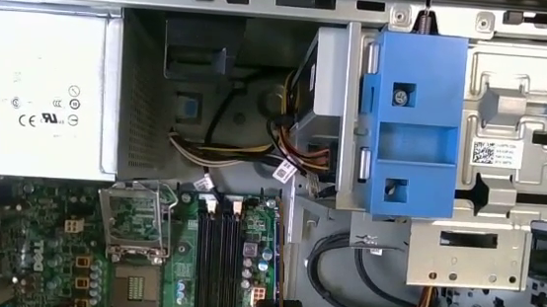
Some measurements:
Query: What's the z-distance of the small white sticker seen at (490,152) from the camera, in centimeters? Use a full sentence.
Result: The z-distance from the camera to the small white sticker seen at (490,152) is 18.7 centimeters.
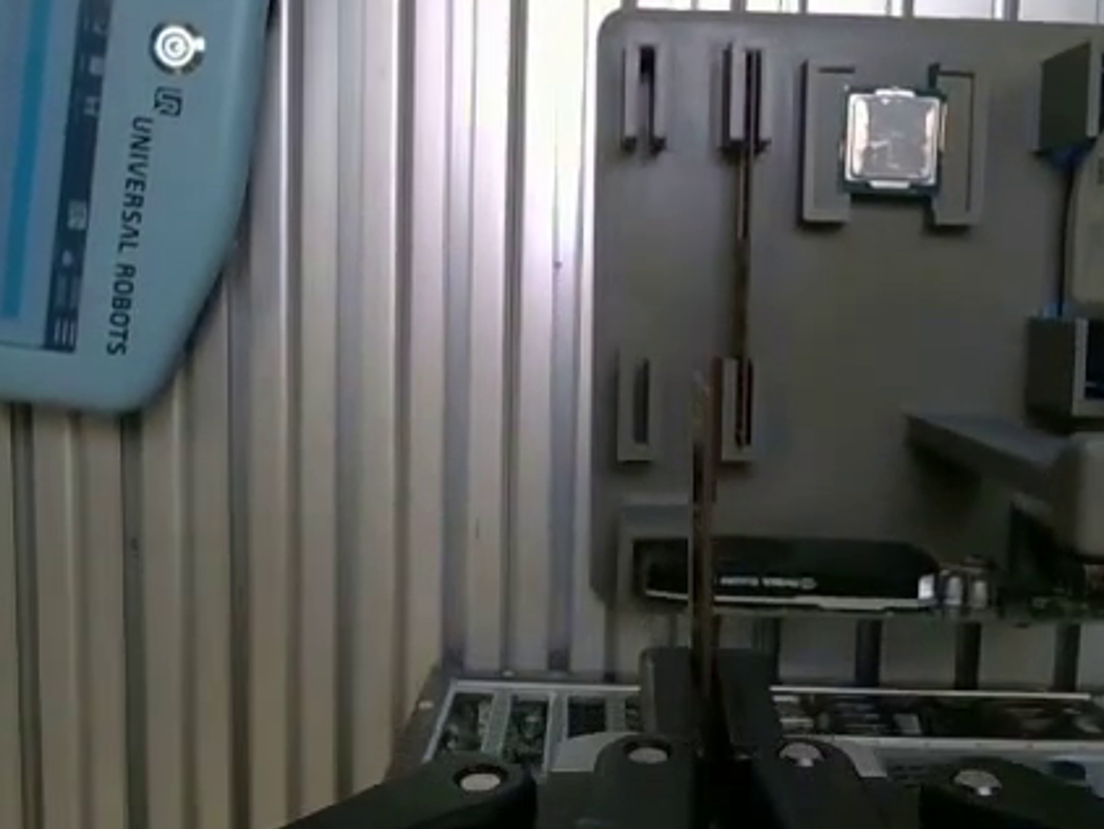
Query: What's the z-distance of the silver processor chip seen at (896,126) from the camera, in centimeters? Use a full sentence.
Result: The z-distance from the camera to the silver processor chip seen at (896,126) is 36.1 centimeters.
